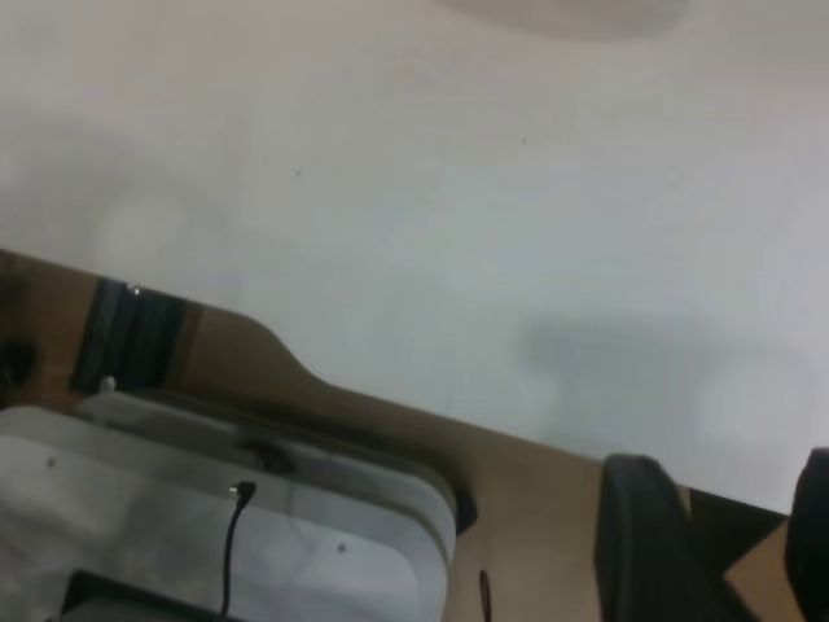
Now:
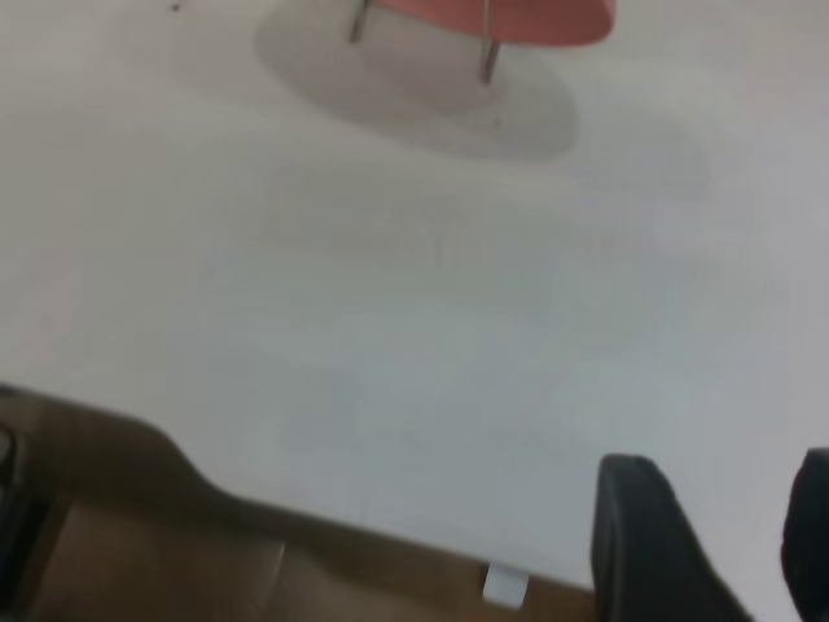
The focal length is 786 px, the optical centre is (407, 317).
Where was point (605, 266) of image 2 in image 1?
[711, 153]
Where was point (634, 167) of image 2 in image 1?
[756, 31]
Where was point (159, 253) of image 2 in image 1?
[249, 152]
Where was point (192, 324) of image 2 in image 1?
[285, 226]
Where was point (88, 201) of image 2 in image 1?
[177, 98]
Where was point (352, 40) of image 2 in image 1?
out of view
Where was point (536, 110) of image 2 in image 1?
out of view
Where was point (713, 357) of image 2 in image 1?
[819, 253]
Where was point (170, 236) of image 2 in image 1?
[258, 133]
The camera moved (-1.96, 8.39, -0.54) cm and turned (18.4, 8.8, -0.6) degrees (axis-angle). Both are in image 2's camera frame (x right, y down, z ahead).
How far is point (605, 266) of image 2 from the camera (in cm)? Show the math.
Match in image 1: (711, 153)
Lens distortion: small
With the camera's turn undone = (711, 153) rotated by (-18.4, -8.8, 0.6) degrees = (575, 413)
Parallax in y = 413 - 266 = 147 px
Pixels from centre = 413 - 317 = 96 px
Depth = (focal length * move down - pixels from centre * move ahead) / parallax = (786 * 8.39 - 96 * (-0.54)) / 147 = (6594.54 - (-51.84)) / 147 = 6646.38 / 147 = 45.2 cm
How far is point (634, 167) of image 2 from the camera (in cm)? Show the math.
Match in image 1: (756, 31)
Lens distortion: small
With the camera's turn undone = (756, 31) rotated by (-18.4, -8.8, 0.6) degrees = (605, 306)
Parallax in y = 306 - 167 = 139 px
Pixels from centre = 306 - 317 = -11 px
Depth = (focal length * move down - pixels from centre * move ahead) / parallax = (786 * 8.39 - (-11) * (-0.54)) / 139 = (6594.54 - 5.94) / 139 = 6588.6 / 139 = 47.4 cm
